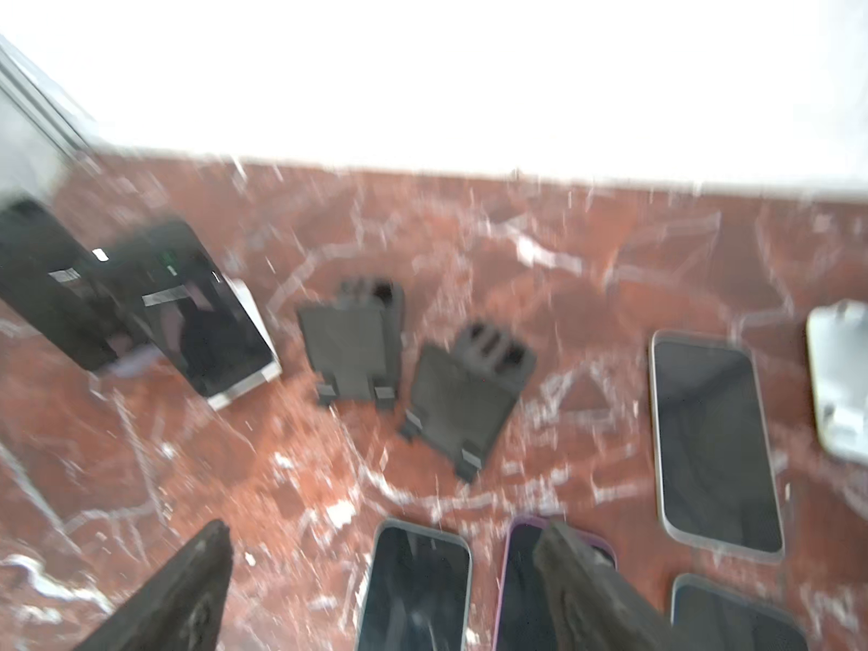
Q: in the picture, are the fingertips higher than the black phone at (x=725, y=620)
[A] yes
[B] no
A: A
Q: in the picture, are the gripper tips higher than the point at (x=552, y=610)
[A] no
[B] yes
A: B
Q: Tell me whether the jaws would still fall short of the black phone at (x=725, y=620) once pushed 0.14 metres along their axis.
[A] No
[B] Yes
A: A
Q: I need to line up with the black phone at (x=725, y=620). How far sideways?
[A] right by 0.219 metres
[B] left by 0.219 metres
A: A
